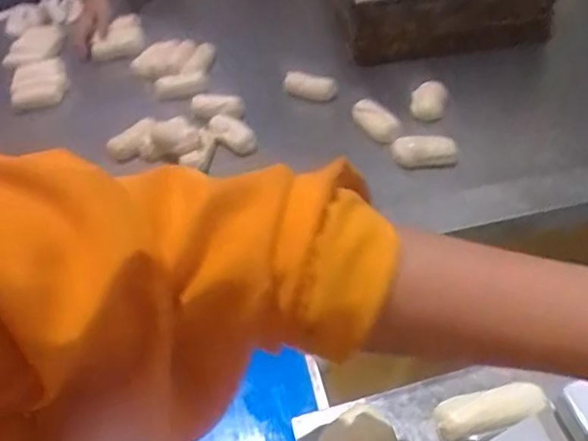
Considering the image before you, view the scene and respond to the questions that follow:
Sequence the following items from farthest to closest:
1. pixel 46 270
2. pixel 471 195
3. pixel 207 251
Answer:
pixel 471 195, pixel 207 251, pixel 46 270

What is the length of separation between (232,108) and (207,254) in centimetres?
72.2

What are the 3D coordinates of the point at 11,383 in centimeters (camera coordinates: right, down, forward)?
(-11.8, 6.8, 23.9)

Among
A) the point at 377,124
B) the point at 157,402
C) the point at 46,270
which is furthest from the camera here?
the point at 377,124

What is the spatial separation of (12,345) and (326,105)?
0.820 meters

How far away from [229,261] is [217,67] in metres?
0.884

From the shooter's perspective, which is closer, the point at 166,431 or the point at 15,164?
the point at 15,164

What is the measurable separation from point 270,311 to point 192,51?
936mm

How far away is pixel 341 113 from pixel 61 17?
676mm

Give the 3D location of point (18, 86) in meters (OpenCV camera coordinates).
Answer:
(-0.604, -0.295, 1.250)

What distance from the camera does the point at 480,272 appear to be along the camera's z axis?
259 mm

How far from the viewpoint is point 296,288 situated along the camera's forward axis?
0.251 meters

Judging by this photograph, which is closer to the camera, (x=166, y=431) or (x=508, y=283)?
(x=508, y=283)

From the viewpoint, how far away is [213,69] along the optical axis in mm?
1081

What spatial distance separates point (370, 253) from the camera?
0.846 feet

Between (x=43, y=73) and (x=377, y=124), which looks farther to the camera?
(x=43, y=73)

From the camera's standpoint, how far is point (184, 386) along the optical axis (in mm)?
300

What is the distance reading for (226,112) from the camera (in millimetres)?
952

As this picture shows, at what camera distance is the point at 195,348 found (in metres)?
0.286

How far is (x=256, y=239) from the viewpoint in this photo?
0.261 meters

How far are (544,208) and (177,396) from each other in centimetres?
57.8

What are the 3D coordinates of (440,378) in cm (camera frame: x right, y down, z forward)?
(10.8, 11.6, 42.0)

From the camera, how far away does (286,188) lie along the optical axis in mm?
272
